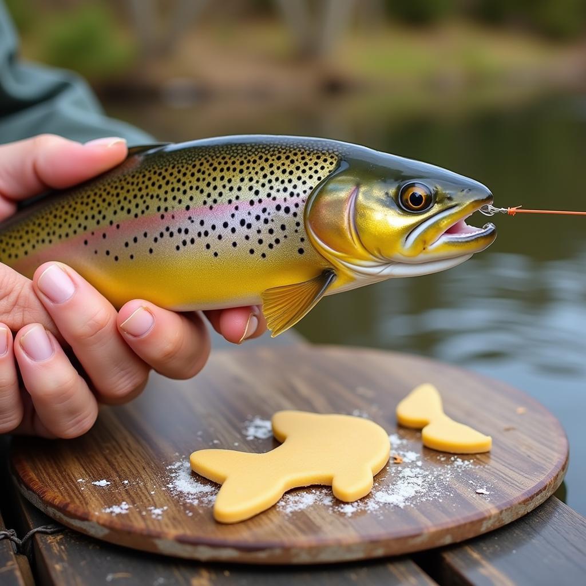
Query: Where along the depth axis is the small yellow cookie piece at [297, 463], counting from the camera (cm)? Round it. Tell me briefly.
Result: That's 45 cm.
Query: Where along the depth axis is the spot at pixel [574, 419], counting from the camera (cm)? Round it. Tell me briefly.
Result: That's 56 cm.
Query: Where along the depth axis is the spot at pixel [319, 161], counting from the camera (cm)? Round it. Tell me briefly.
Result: That's 45 cm.
